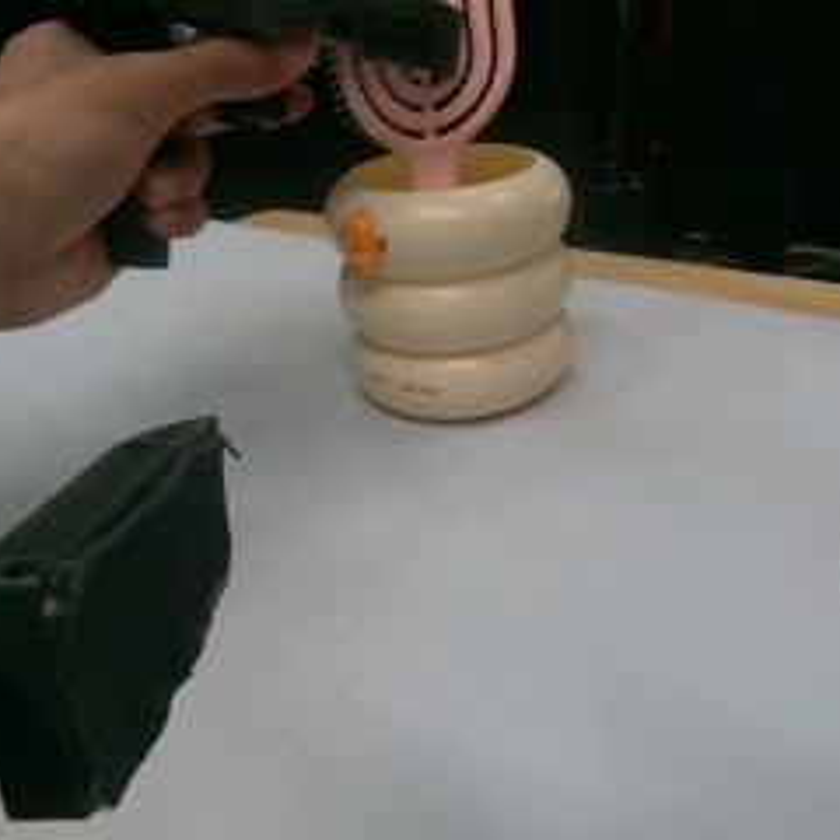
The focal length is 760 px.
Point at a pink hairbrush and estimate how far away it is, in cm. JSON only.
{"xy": [421, 113], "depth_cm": 30.3}
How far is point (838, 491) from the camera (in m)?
0.267
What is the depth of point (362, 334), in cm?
33.0
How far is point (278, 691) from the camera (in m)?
0.216
